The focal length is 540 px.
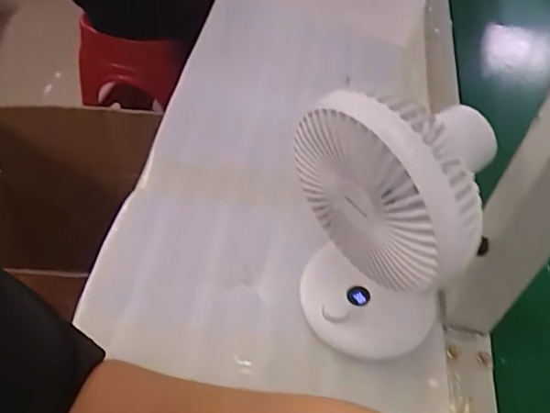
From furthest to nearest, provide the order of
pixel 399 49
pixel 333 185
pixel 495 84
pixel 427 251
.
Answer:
pixel 495 84, pixel 399 49, pixel 333 185, pixel 427 251

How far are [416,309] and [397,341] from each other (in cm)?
2.9

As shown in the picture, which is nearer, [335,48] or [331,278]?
[331,278]

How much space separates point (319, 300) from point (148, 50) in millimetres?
871

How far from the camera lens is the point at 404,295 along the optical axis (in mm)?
423

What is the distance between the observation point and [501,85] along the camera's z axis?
1.372 m

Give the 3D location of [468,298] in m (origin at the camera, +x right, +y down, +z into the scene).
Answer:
(0.149, 0.071, 0.411)

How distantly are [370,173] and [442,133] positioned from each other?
0.042 meters

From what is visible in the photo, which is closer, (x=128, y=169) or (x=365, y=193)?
(x=365, y=193)

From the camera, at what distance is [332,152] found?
31.2 centimetres

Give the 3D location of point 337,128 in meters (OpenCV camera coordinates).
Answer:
(0.035, -0.043, 0.296)

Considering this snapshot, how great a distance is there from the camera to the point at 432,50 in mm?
805

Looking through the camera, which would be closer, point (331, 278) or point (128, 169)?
point (331, 278)

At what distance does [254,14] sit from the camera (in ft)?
2.472

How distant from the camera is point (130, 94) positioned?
130.3cm

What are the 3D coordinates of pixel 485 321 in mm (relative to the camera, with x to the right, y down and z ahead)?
(168, 92, 428)

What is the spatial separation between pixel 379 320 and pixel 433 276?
139 millimetres

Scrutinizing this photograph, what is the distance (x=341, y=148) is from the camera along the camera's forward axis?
301 mm

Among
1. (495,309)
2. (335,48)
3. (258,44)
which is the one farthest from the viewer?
(258,44)

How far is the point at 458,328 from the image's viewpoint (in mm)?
447

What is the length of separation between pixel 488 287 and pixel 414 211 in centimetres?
16.3

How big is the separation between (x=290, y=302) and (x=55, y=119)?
773 millimetres

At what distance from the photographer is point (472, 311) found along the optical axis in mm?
421
